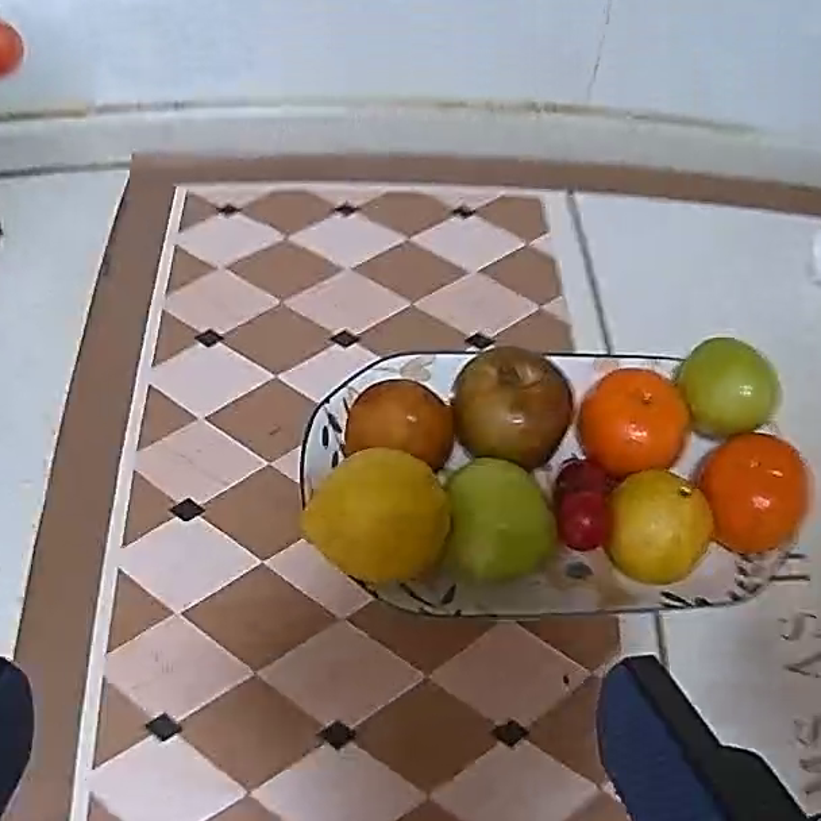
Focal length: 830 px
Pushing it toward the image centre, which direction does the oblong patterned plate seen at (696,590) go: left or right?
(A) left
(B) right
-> A
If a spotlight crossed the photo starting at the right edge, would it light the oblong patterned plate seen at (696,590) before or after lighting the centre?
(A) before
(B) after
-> A
